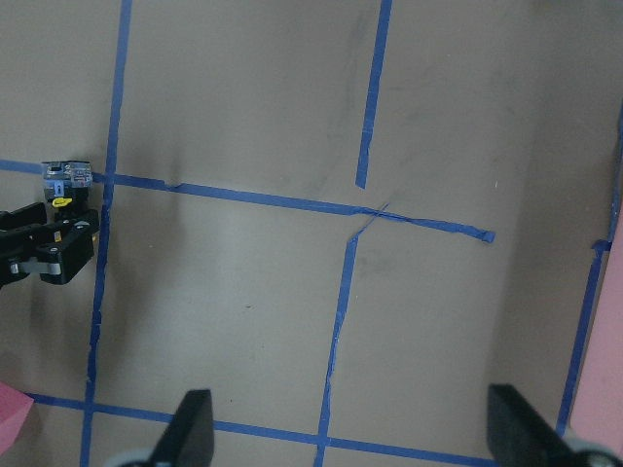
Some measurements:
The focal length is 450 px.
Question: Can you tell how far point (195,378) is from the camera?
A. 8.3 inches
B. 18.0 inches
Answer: B.

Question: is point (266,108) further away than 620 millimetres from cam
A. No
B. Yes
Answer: A.

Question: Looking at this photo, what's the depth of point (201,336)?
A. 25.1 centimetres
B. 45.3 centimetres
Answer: B.

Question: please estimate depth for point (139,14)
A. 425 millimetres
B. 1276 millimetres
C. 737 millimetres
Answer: A.

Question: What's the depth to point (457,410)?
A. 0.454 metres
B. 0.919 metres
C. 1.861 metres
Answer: A.

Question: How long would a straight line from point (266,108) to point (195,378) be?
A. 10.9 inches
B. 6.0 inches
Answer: A.

